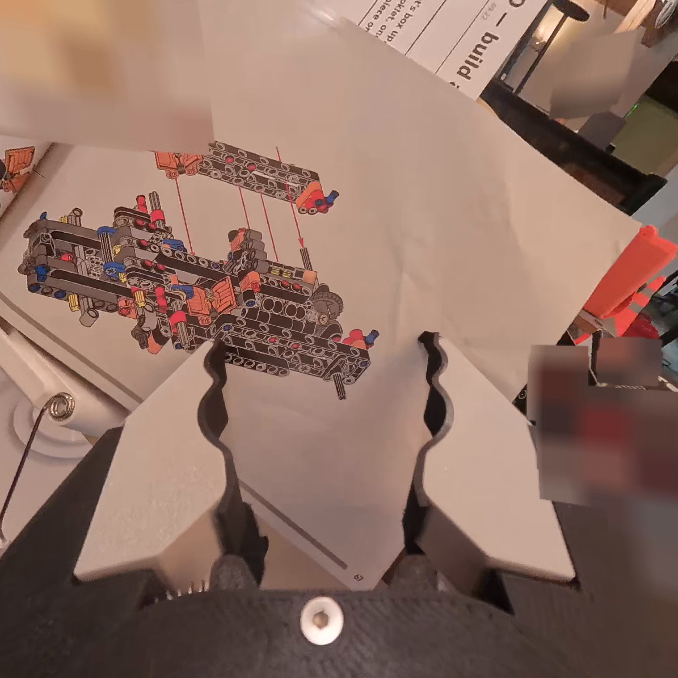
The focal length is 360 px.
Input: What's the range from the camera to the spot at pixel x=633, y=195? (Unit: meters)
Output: In this image, the depth of the spot at pixel x=633, y=195 is roughly 0.76 meters.
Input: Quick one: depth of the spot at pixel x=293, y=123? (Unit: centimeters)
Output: In camera coordinates, the spot at pixel x=293, y=123 has a depth of 16 centimeters.
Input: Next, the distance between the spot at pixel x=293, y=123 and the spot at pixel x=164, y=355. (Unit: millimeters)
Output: The spot at pixel x=293, y=123 and the spot at pixel x=164, y=355 are 111 millimeters apart.
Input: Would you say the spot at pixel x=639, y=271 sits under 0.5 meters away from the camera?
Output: No.
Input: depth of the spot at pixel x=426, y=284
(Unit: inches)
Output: Looking through the camera, the spot at pixel x=426, y=284 is about 6 inches away.
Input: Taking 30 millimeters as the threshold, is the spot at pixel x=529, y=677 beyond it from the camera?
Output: Yes.
